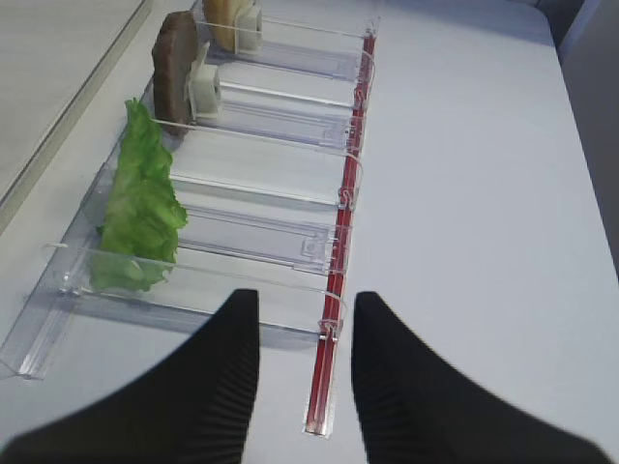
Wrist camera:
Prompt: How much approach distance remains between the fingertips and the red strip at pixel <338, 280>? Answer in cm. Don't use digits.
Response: eighteen centimetres

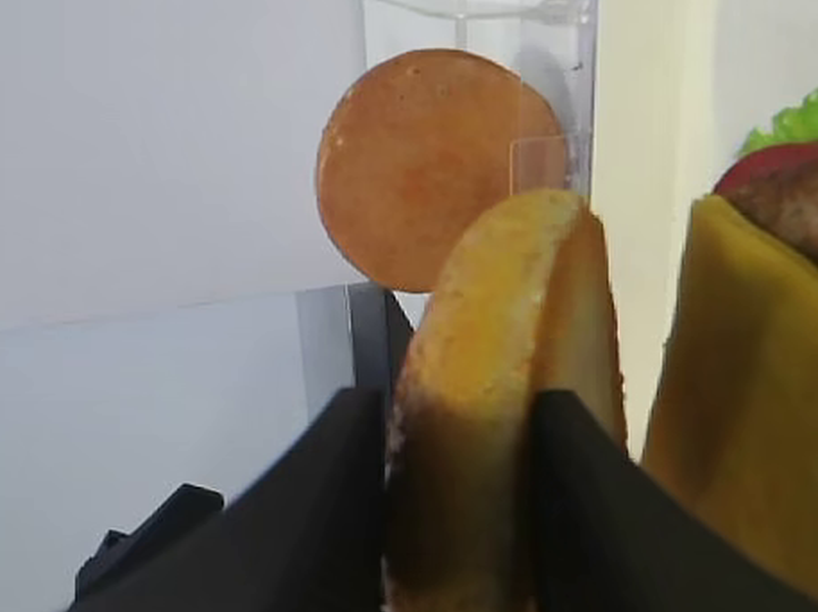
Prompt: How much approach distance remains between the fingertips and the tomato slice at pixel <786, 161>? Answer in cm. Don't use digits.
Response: five centimetres

